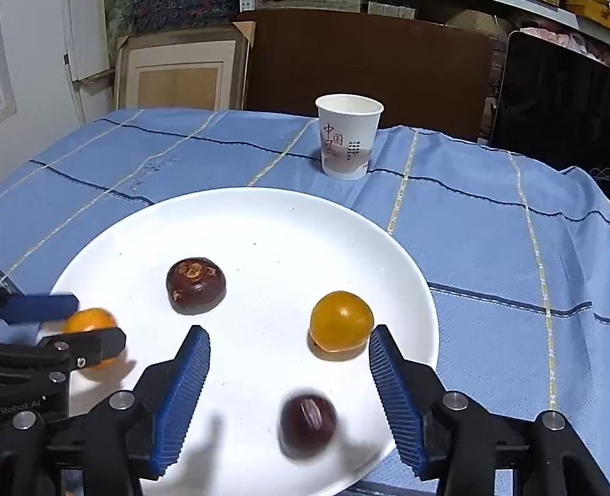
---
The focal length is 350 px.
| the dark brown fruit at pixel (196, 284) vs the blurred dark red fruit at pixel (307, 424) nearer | The blurred dark red fruit |
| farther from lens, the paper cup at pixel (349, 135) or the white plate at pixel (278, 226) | The paper cup |
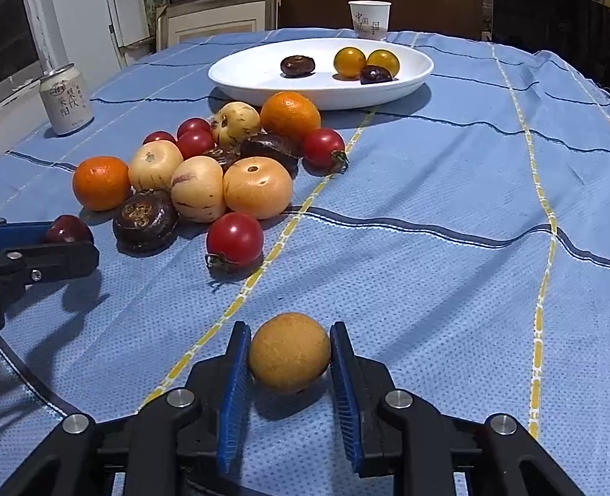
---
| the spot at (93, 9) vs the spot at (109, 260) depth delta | 887 millimeters |
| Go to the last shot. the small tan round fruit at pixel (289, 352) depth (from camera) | 107 millimeters |
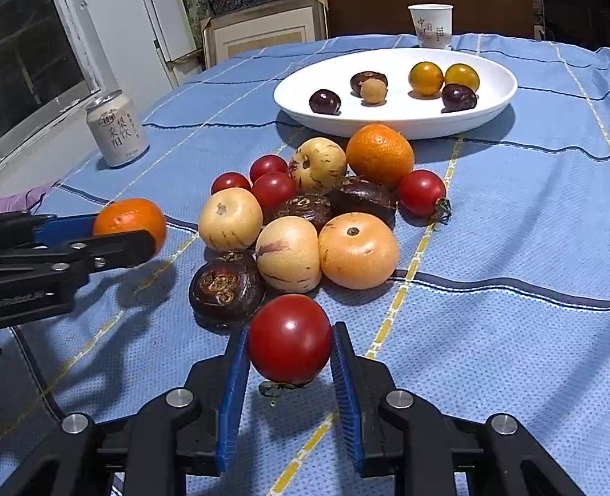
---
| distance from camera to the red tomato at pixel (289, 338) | 108 millimeters |
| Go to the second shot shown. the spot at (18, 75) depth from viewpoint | 946 millimeters |
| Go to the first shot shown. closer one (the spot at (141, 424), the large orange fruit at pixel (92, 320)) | The spot at (141, 424) |
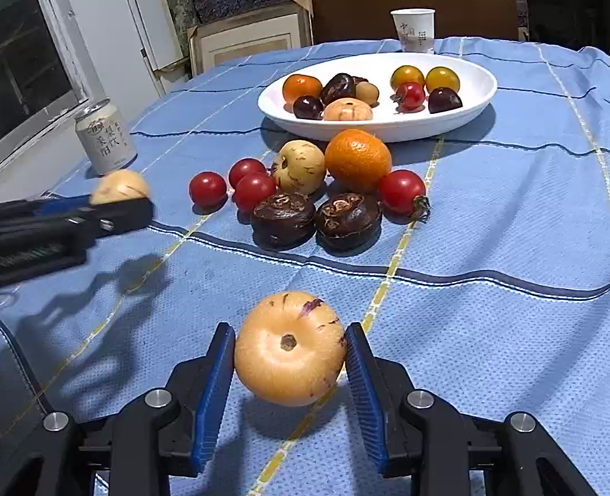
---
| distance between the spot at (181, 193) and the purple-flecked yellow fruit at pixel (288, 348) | 244 millimeters |
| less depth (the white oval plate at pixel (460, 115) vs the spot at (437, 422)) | The spot at (437, 422) |
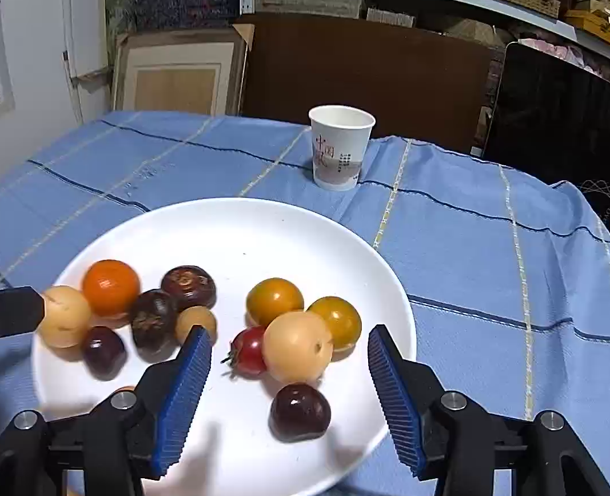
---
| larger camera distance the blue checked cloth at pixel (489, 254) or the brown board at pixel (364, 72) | The brown board |
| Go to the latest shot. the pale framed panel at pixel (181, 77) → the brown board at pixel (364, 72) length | 693 millimeters |
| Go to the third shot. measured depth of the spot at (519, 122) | 282 millimeters |
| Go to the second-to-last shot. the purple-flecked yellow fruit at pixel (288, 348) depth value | 113 millimeters |
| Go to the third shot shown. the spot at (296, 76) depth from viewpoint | 388 millimeters |
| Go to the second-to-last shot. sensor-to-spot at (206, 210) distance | 281 millimeters |
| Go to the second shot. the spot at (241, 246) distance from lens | 170 millimeters |
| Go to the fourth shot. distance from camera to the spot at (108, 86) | 1238 millimeters |
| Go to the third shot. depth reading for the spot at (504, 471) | 53 millimeters |
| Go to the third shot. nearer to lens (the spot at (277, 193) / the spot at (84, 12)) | The spot at (277, 193) |
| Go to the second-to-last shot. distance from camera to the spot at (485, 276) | 172 millimeters |
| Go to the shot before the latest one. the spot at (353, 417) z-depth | 134 millimeters |
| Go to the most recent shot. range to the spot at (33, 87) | 964 millimeters |
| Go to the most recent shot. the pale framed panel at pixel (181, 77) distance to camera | 1190 millimeters |
